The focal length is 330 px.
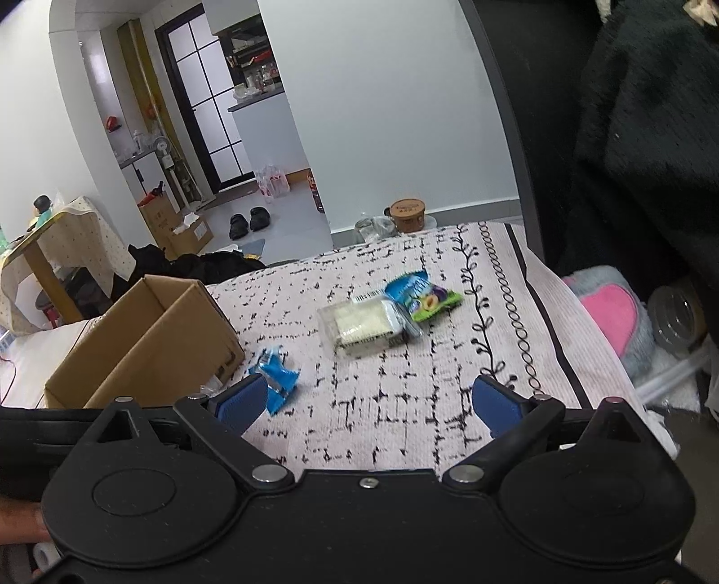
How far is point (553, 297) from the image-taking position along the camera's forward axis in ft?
0.787

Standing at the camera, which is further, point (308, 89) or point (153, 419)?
point (308, 89)

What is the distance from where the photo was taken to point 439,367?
25.3 centimetres

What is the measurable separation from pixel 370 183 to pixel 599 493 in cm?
137.6

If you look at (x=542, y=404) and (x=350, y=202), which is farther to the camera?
(x=350, y=202)

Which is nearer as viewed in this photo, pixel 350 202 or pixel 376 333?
pixel 376 333

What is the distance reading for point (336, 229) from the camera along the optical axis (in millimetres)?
1462

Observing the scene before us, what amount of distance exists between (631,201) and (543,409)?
19.6cm

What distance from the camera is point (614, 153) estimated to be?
0.149 meters

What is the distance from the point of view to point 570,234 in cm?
24.1

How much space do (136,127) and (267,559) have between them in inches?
140.50

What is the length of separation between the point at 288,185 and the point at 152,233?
1056mm

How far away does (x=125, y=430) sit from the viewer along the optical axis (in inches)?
2.69

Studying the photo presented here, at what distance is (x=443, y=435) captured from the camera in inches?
8.05

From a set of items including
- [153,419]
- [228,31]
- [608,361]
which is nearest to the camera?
[153,419]

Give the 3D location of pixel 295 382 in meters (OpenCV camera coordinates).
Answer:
(-0.061, 0.072, 0.264)

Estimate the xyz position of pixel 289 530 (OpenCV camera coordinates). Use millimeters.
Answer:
(-13, 37, 42)

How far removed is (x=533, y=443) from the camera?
2.60 inches

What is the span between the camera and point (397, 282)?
0.996 feet

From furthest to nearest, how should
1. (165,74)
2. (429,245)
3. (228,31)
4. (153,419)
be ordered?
(165,74) → (228,31) → (429,245) → (153,419)

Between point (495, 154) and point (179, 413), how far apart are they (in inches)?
54.85

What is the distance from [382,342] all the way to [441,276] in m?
0.103

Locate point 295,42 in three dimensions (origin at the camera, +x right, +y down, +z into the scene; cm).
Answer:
(-27.4, -93.6, 95.7)
